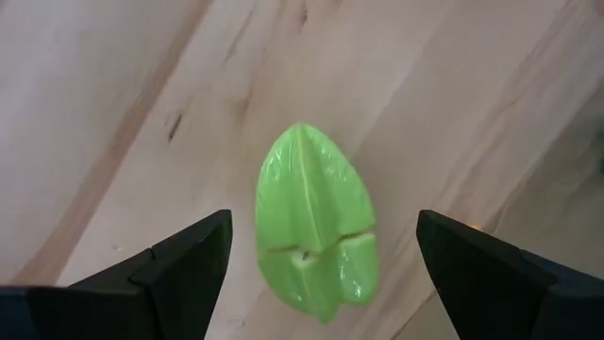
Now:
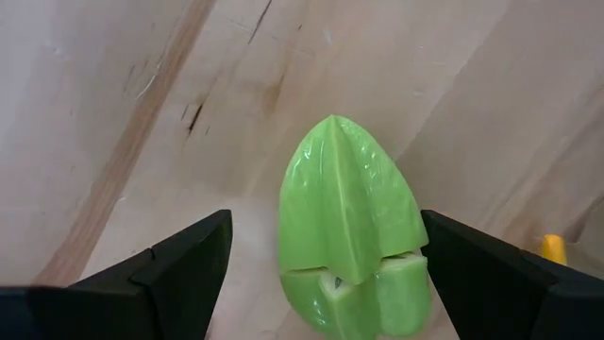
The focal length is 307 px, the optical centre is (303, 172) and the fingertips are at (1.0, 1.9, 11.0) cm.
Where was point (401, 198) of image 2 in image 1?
[353, 187]
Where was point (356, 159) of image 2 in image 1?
[317, 157]
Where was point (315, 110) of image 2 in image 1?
[280, 117]
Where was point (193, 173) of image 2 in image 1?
[174, 172]
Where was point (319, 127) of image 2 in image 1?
[287, 133]
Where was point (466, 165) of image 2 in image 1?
[406, 165]
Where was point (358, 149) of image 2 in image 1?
[319, 150]
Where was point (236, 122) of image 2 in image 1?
[211, 128]
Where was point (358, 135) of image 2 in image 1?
[319, 139]
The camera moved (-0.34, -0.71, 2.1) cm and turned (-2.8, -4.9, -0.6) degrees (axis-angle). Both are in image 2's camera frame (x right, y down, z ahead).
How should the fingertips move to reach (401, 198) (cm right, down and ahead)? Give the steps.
Match in image 1: (353, 187)
Lens distortion: small
With the camera's turn undone = (353, 187) rotated by (2.8, 4.9, 0.6) degrees = (380, 173)
Disparity in y = 173 − 198 = -25 px
Pixels from centre = 173 − 172 = 1 px
Depth = (focal length × move down − pixels from centre × move ahead) / disparity = (307 × (-0.71) − 1 × 2.1) / (-25) = (-217.97 − 2.1) / (-25) = -220.07 / (-25) = 8.8 cm
Right of the camera = (x − centre x) × depth / focal length = (401 − 303) × 8.8 / 307 = 2.8 cm
Down from the camera = (y − centre y) × depth / focal length = (198 − 172) × 8.8 / 307 = 0.7 cm
Offset = (right, down, depth) − fingertips = (2.8, 0.7, 8.8) − (1.0, 1.9, 11.0) = (1.8, -1.2, -2.2) cm
Between the fingers? no
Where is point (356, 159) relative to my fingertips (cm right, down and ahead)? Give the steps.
Match in image 1: (317, 157)
Lens distortion: small
With the camera's turn undone = (317, 157) rotated by (2.8, 4.9, 0.6) degrees = (344, 142)
Disparity in y = 142 − 159 = -17 px
Pixels from centre = 142 − 172 = -30 px
Depth = (focal length × move down − pixels from centre × move ahead) / disparity = (307 × (-0.71) − (-30) × 2.1) / (-17) = (-217.97 − (-63)) / (-17) = -154.97 / (-17) = 9.1 cm
Right of the camera = (x − centre x) × depth / focal length = (356 − 303) × 9.1 / 307 = 1.6 cm
Down from the camera = (y − centre y) × depth / focal length = (159 − 172) × 9.1 / 307 = -0.4 cm
Offset = (right, down, depth) − fingertips = (1.6, -0.4, 9.1) − (1.0, 1.9, 11.0) = (0.6, -2.3, -1.9) cm
Between the fingers? no
